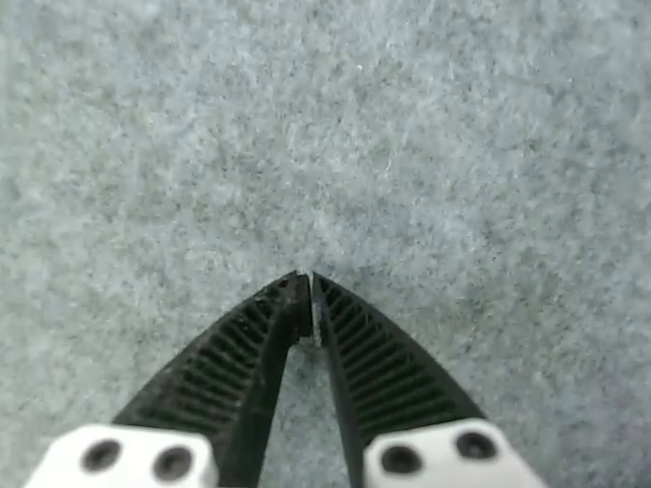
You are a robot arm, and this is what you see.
From the viewpoint of this shot, is the surface at x=283, y=182 under 0.2 metres away?
Options: Yes | No
-> Yes
how far away is the surface at x=533, y=177 from the surface at x=466, y=46
Options: 0.024 metres | 0.013 metres | 0.044 metres | 0.079 metres
-> 0.044 metres
How far is the surface at x=17, y=333 from where the picture was taken?
Options: 0.041 metres | 0.124 metres | 0.023 metres | 0.071 metres
-> 0.124 metres
Looking at this photo, what's the depth of the surface at x=601, y=312?
Options: 0.144 metres | 0.280 metres
-> 0.144 metres
How far does the camera sit from the surface at x=466, y=46?
Options: 0.266 metres | 0.135 metres | 0.525 metres
-> 0.135 metres
Is the surface at x=126, y=354 in excess of 0.07 metres from the lens?
Options: No | Yes
-> Yes
Can you tell how far the surface at x=643, y=400 is from the camera?
Options: 0.082 metres | 0.046 metres | 0.146 metres
-> 0.146 metres
what depth is the surface at x=533, y=177 at
Options: 0.283 metres | 0.139 metres
-> 0.139 metres
